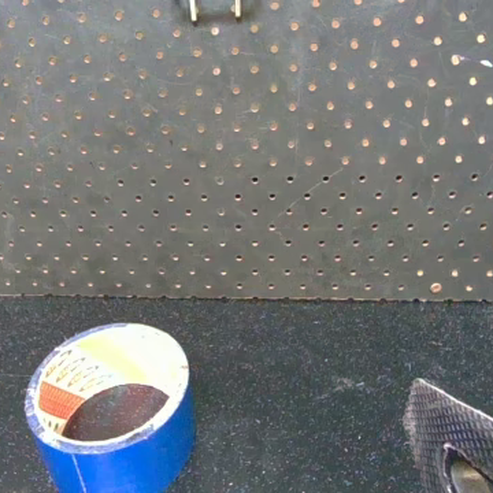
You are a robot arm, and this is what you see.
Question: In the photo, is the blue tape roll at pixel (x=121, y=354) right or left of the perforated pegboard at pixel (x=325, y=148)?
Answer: left

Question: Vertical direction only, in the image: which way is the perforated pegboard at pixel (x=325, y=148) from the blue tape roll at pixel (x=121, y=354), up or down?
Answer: up

